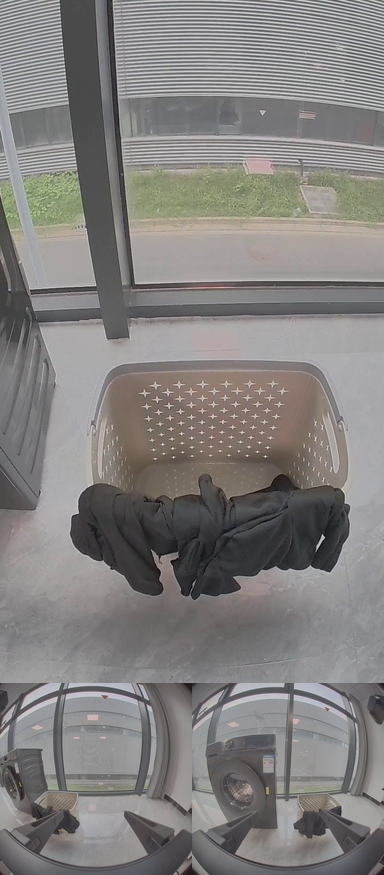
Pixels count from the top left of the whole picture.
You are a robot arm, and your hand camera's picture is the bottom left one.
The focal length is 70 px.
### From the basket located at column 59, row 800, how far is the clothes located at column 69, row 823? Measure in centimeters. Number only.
34.3

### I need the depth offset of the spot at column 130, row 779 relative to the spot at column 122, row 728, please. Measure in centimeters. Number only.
32.4

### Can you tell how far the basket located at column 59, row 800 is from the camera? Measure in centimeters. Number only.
62.7

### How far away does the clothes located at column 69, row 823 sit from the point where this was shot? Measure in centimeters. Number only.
36.9

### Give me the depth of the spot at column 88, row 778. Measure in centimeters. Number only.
112.4

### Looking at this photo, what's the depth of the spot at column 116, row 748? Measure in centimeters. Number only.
98.0

